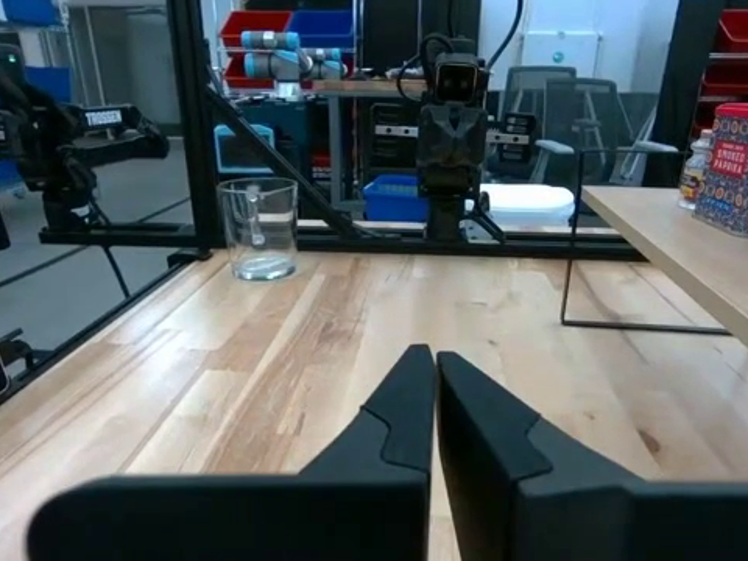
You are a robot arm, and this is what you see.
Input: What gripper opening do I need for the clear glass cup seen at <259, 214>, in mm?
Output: 89
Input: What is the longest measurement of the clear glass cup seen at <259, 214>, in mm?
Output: 141
